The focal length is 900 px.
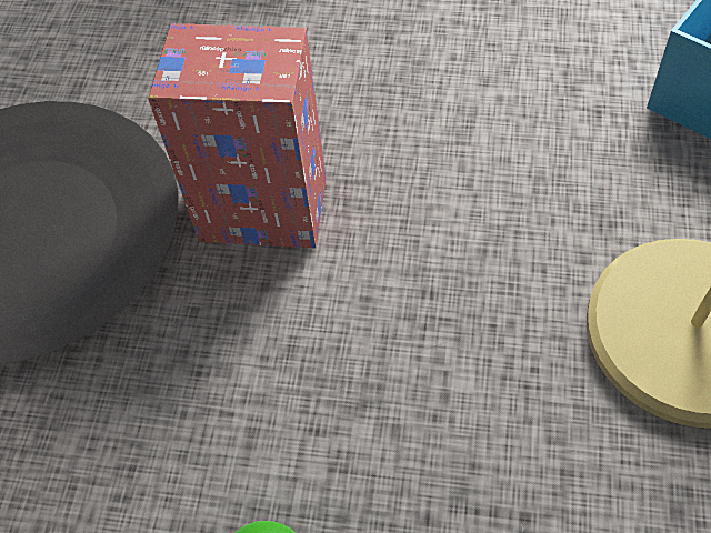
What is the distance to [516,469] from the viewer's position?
61.5cm

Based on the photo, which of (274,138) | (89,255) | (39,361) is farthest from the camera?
(89,255)

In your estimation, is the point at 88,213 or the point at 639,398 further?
the point at 88,213

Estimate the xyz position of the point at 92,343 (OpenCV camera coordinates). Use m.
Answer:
(-0.199, 0.059, 0.685)

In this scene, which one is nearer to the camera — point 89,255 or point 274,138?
point 274,138

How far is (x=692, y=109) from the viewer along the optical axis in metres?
0.748

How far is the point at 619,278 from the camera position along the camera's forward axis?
26.38 inches

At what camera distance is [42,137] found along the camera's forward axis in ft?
2.580

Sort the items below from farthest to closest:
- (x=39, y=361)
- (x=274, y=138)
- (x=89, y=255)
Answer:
(x=89, y=255) → (x=39, y=361) → (x=274, y=138)

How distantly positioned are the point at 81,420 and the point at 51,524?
0.249 feet

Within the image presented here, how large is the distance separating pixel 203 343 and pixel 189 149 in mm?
149

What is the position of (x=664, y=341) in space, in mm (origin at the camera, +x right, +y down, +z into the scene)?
(219, 53, 640)

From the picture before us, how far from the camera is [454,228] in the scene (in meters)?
0.724

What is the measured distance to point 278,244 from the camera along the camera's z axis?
28.41 inches

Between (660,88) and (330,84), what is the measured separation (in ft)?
0.933

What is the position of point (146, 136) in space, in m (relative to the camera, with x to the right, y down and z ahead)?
(-0.178, -0.111, 0.768)

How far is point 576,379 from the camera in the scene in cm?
64.8

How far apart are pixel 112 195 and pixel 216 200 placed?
0.125 metres

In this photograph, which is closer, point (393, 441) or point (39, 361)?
point (393, 441)

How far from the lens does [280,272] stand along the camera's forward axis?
2.331 feet

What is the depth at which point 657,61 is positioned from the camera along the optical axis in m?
0.809

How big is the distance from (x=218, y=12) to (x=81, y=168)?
216mm

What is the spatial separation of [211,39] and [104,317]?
22.0cm
